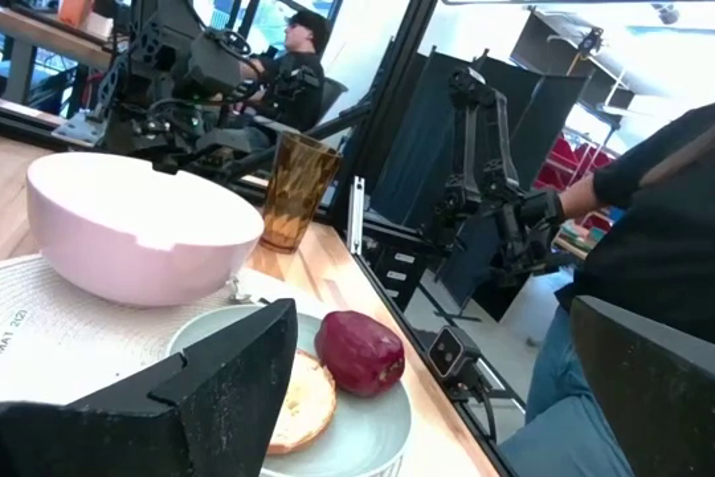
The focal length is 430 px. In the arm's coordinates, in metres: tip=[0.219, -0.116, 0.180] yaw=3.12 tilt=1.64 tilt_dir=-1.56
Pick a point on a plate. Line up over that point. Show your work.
Plate: pixel (358, 448)
Where the gripper would land: below the picture
Gap right in the picture ≈ 0.041 m
Gap up in the picture ≈ 0.166 m
Picture right, in the arm's axes = (cos(yaw), sin(yaw)) = (cos(3.12), sin(3.12)) = (-1.000, 0.022)
Picture up, in the arm's axes = (-sin(yaw), cos(yaw)) = (-0.022, -1.000)
Move = gap right · picture right + gap up · picture up = 0.041 · (-1.000, 0.022) + 0.166 · (-0.022, -1.000) = (-0.045, -0.165) m
Goal = tip + move = (0.219, -0.116) + (-0.045, -0.165) = (0.174, -0.281) m
Length of the move = √((-0.045)² + (-0.165)²) = 0.171 m
Lined up to begin with (within 0.02 m)? 0.171 ≥ 0.02, so no
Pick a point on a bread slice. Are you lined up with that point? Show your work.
Bread slice: pixel (307, 408)
Where the gripper would land: below the picture
Gap right in the picture ≈ -0.005 m
Gap up in the picture ≈ 0.161 m
Picture right, in the arm's axes = (cos(yaw), sin(yaw)) = (cos(3.12), sin(3.12)) = (-1.000, 0.022)
Picture up, in the arm's axes = (-sin(yaw), cos(yaw)) = (-0.022, -1.000)
Move = gap right · picture right + gap up · picture up = -0.005 · (-1.000, 0.022) + 0.161 · (-0.022, -1.000) = (0.001, -0.161) m
Goal = tip + move = (0.219, -0.116) + (0.001, -0.161) = (0.220, -0.277) m
Length of the move = √(0.001² + (-0.161)²) = 0.161 m
Lined up (within 0.02 m)? 0.161 ≥ 0.02, so no
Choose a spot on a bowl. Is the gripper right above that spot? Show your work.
Bowl: pixel (163, 213)
Where the gripper would land: below the picture
Gap right in the picture ≈ -0.211 m
Gap up in the picture ≈ 0.330 m
Picture right, in the arm's axes = (cos(yaw), sin(yaw)) = (cos(3.12), sin(3.12)) = (-1.000, 0.022)
Picture up, in the arm's axes = (-sin(yaw), cos(yaw)) = (-0.022, -1.000)
Move = gap right · picture right + gap up · picture up = -0.211 · (-1.000, 0.022) + 0.330 · (-0.022, -1.000) = (0.204, -0.335) m
Goal = tip + move = (0.219, -0.116) + (0.204, -0.335) = (0.423, -0.451) m
Length of the move = √(0.204² + (-0.335)²) = 0.392 m
Lined up (within 0.02 m)? 0.392 ≥ 0.02, so no
